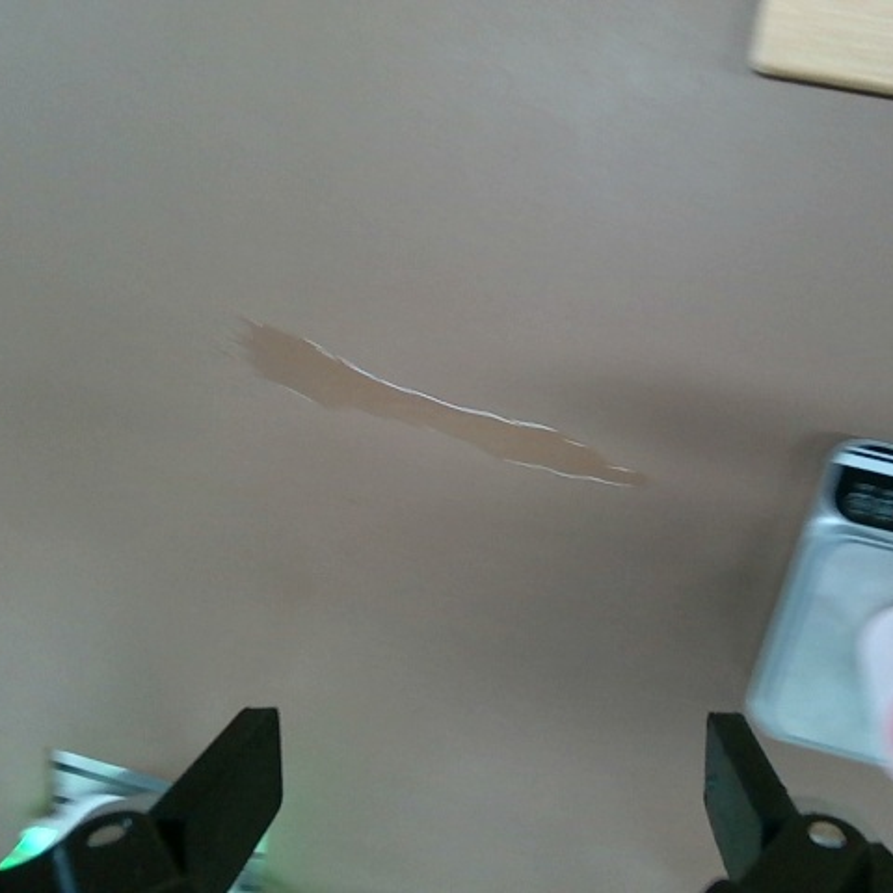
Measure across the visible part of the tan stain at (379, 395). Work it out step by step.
Real span ≈ 27.3 cm
Edges: (240, 345), (629, 487)
Span in the image = √((629 − 240)² + (487 − 345)²) = 414 px
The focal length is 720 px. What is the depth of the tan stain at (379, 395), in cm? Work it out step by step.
Distance from the camera = focal length × real span / span in the image = 720 × 27.3 / 414 = 47.5 cm
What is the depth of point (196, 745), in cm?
59.1
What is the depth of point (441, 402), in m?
0.464
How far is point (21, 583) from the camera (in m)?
0.574
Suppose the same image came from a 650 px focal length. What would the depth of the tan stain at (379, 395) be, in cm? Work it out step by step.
Distance from the camera = focal length × real span / span in the image = 650 × 27.3 / 414 = 42.9 cm
